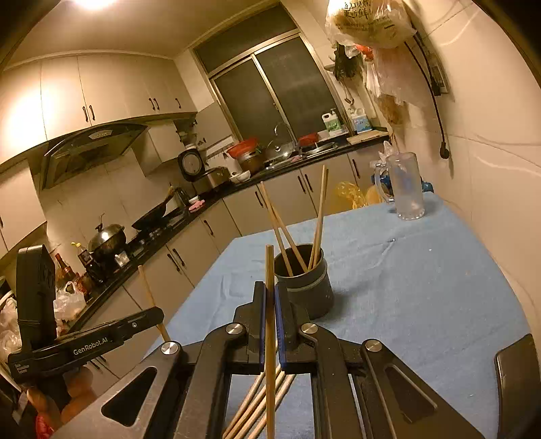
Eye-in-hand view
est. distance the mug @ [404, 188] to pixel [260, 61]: 206.2 cm
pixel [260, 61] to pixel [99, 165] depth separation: 37.8 cm
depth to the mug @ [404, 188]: 39.4 cm
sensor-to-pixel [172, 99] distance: 157.2 cm
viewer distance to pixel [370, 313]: 26.8 cm
